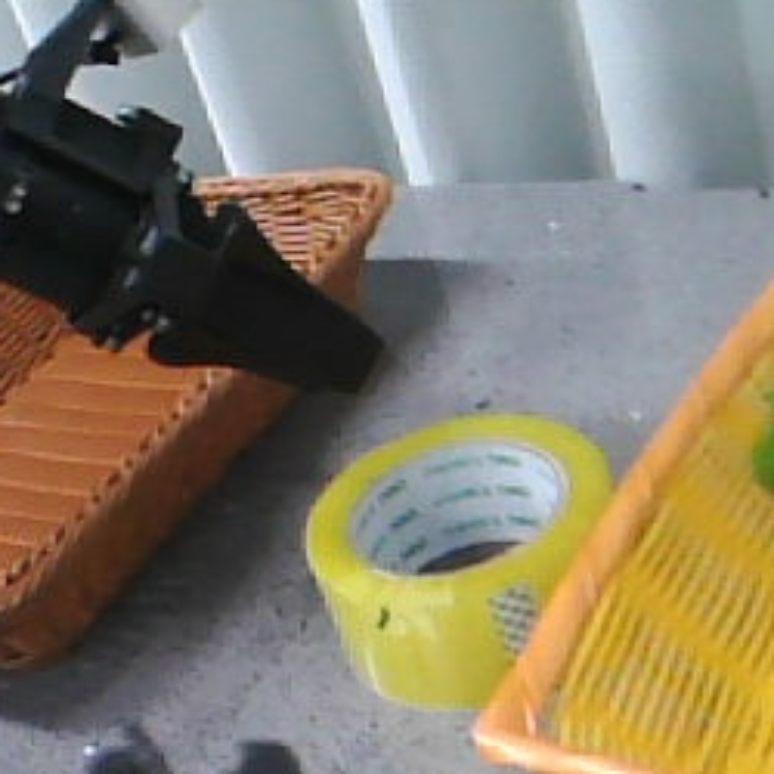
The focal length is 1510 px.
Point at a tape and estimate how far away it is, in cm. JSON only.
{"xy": [444, 537], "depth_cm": 59.6}
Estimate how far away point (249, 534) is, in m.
0.660
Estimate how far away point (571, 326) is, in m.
0.705
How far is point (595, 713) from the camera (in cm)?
43.9
